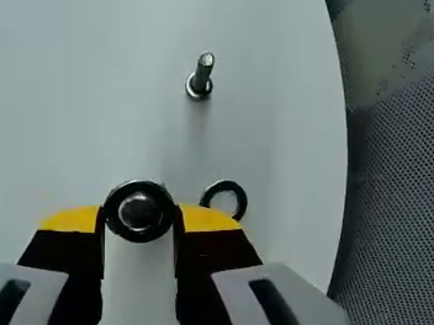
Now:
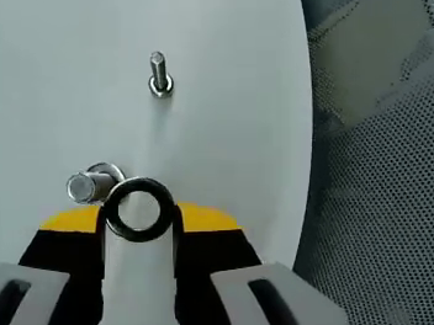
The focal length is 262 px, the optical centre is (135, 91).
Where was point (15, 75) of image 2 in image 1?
[24, 85]
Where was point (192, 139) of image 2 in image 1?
[232, 142]
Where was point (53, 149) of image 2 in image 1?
[78, 166]
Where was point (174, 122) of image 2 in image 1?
[211, 126]
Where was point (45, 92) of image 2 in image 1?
[61, 103]
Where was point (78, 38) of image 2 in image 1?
[93, 39]
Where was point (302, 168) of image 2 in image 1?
[337, 161]
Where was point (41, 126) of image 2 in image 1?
[61, 141]
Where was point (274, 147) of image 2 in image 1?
[311, 142]
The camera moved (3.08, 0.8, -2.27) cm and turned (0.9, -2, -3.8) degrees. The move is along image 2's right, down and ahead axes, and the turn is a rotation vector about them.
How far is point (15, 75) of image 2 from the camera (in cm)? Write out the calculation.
Match in image 1: (24, 85)
Lens distortion: too large to triangulate
Depth by eye ≈ 25.1 cm
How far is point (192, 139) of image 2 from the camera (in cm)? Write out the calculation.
Match in image 1: (232, 142)
Lens distortion: too large to triangulate
Depth by eye ≈ 20.6 cm
